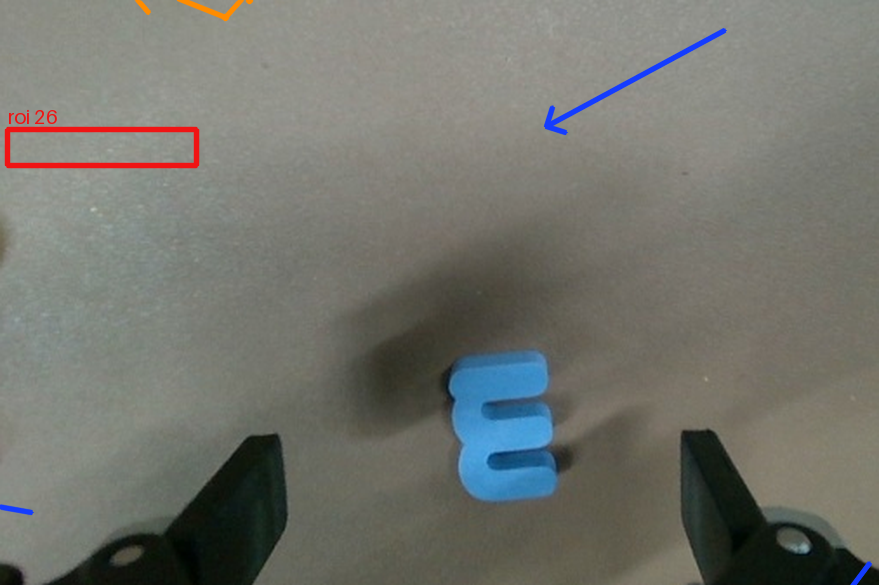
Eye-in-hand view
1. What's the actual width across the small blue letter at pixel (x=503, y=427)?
approximately 24 mm
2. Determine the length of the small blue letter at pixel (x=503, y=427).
approximately 37 mm
